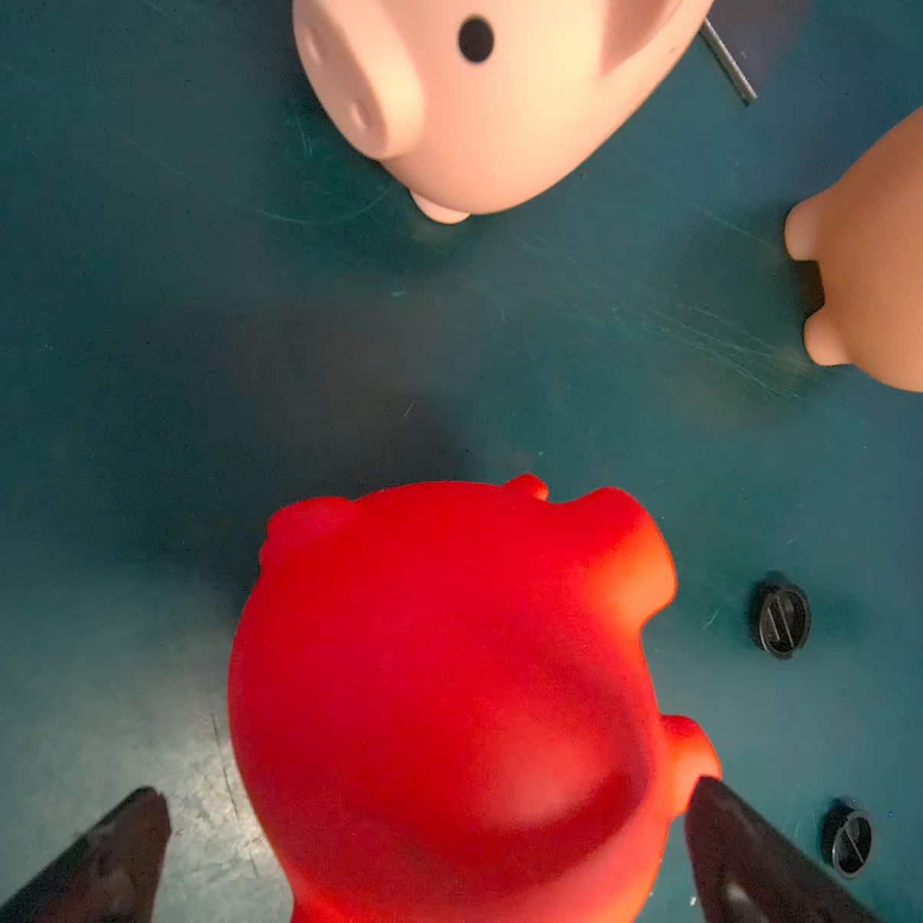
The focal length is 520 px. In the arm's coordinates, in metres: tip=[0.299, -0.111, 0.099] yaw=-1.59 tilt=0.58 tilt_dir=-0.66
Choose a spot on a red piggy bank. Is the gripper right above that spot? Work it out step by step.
Red piggy bank: at (451, 679)
Going straight down, the gripper lands at: (423, 769)
Offset right in the picture ≈ 0.004 m
Offset up in the picture ≈ 0.017 m
Picture right, in the arm's axes = (cos(yaw), sin(yaw)) = (cos(-1.59), sin(-1.59)) = (-0.019, -1.000)
Picture up, in the arm's axes = (-sin(yaw), cos(yaw)) = (1.000, -0.019)
Move = offset right × picture right + offset up × picture up = 0.004 × (-0.019, -1.000) + 0.017 × (1.000, -0.019) = (0.017, -0.004) m
New position = tip + move = (0.299, -0.111) + (0.017, -0.004) = (0.316, -0.115) m
Distance to move = √(0.017² + (-0.004)²) = 0.017 m
Lined up (within 0.02 m)? 0.017 < 0.02, so yes
